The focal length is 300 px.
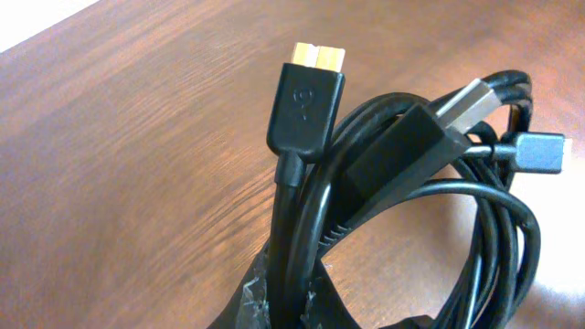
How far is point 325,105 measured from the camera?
0.078m

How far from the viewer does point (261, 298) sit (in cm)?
6.5

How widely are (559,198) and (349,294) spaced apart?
0.232m

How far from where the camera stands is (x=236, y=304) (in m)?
0.063

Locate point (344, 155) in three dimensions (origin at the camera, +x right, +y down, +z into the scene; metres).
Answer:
(0.014, -0.003, 0.082)

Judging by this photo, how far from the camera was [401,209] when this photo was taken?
0.294 m

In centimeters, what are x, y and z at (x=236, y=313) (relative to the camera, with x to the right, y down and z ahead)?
(-1.2, 3.0, 6.1)

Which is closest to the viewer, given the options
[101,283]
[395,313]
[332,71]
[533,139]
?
[332,71]

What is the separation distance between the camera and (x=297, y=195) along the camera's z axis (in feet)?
0.259

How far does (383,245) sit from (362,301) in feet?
0.177

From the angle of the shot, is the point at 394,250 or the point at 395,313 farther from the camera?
the point at 394,250

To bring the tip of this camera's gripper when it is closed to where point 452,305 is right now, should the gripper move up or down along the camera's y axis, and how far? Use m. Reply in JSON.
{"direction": "down", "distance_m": 0.030}

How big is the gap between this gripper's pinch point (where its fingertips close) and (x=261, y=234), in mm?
200

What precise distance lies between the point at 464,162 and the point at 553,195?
10.35 inches

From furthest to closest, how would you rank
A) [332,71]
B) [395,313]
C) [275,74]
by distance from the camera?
[275,74] > [395,313] > [332,71]

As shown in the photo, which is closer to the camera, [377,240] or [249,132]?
[377,240]

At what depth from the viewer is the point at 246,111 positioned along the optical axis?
1.142ft

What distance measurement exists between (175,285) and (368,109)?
262 millimetres

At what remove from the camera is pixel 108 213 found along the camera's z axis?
0.306 meters

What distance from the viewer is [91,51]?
39.9cm

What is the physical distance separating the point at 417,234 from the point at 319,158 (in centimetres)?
24.4

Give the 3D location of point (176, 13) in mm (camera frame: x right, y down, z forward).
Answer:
(-166, -217, 420)

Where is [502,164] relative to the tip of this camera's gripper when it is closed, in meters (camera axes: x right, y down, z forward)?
(0.085, -0.034, 0.024)

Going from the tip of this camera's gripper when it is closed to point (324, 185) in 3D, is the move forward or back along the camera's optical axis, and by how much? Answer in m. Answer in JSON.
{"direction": "back", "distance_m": 0.017}

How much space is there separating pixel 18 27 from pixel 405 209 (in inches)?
21.58

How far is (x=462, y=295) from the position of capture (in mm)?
132

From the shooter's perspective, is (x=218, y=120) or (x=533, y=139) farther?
(x=218, y=120)
